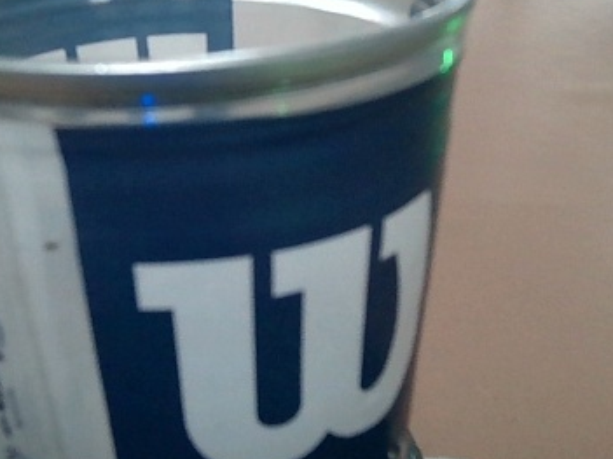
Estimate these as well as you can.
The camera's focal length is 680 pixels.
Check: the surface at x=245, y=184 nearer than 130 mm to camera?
Yes
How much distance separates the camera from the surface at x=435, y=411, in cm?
Maybe 31.1 cm.
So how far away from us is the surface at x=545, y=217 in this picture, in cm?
About 46.4 cm from the camera.
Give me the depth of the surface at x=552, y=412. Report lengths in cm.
It's 31.8 cm away.
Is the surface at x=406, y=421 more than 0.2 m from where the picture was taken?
No
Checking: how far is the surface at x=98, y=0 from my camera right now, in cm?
It's roughly 11.1 cm from the lens.
